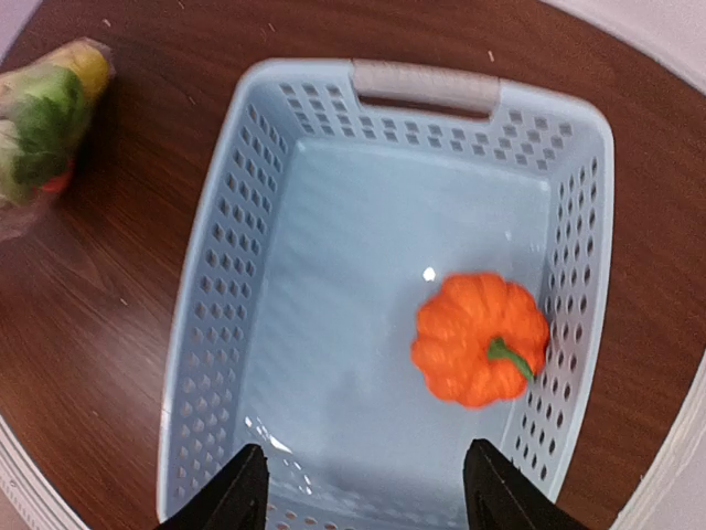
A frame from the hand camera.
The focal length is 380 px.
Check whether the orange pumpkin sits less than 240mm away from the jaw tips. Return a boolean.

true

